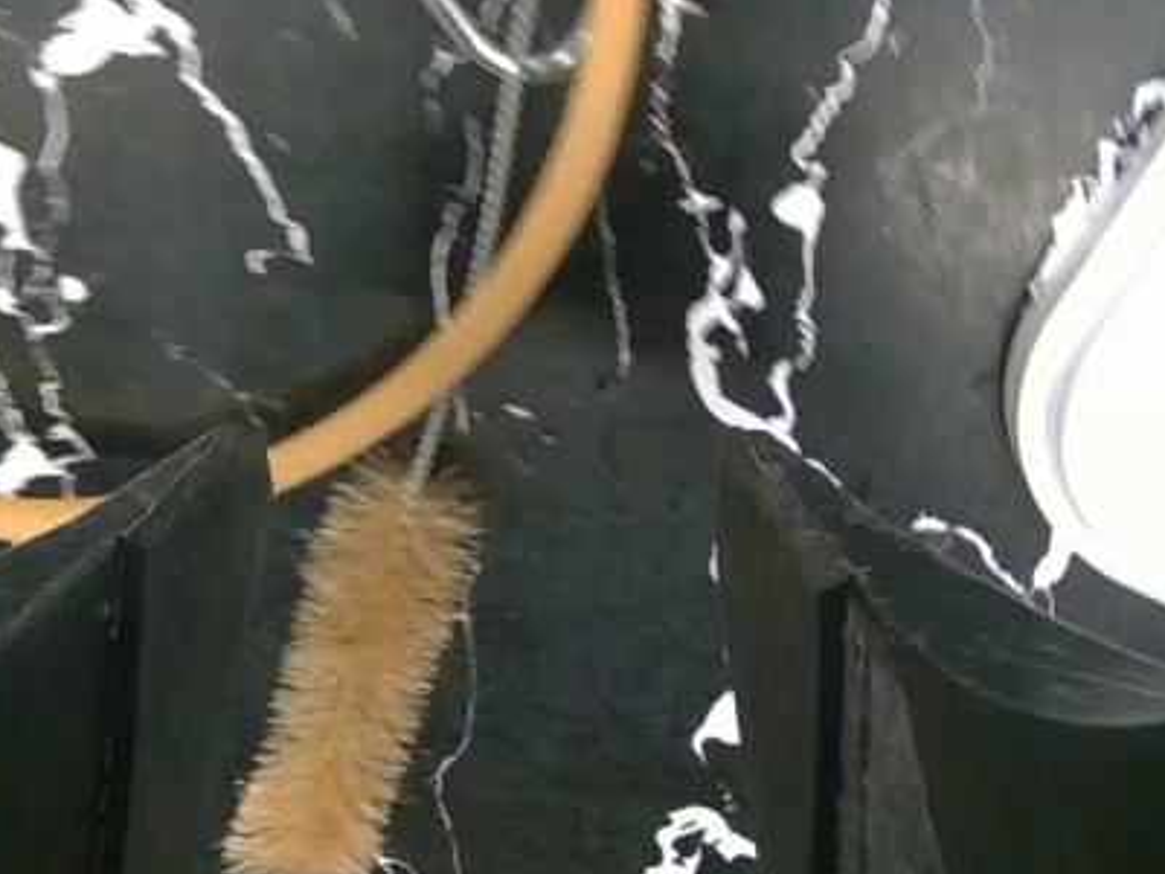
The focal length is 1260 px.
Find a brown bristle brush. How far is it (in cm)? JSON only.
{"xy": [387, 570], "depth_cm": 20.8}
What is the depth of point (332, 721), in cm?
21.9
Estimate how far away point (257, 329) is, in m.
0.214
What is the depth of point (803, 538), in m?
0.105
